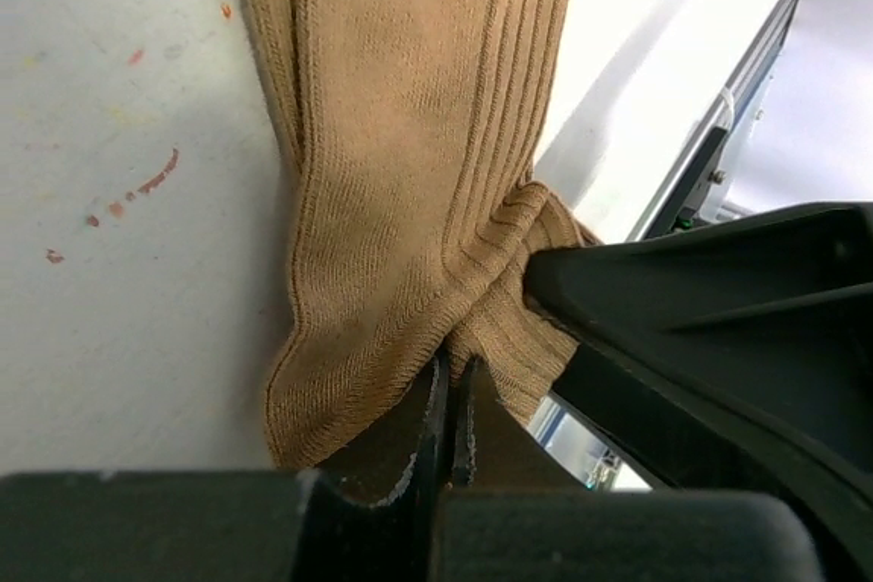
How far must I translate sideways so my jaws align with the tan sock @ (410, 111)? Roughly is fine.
7 mm left
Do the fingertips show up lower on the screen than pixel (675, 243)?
yes
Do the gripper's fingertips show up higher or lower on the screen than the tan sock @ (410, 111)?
lower
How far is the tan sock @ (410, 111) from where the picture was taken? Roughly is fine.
104 mm
